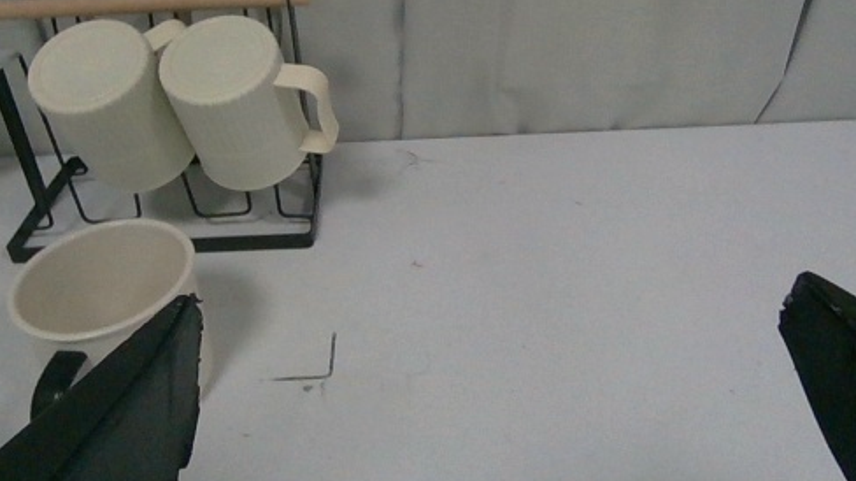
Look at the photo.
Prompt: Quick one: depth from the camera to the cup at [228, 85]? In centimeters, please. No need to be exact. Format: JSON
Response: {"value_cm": 42}

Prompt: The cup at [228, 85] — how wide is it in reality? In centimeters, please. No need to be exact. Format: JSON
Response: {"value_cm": 9}

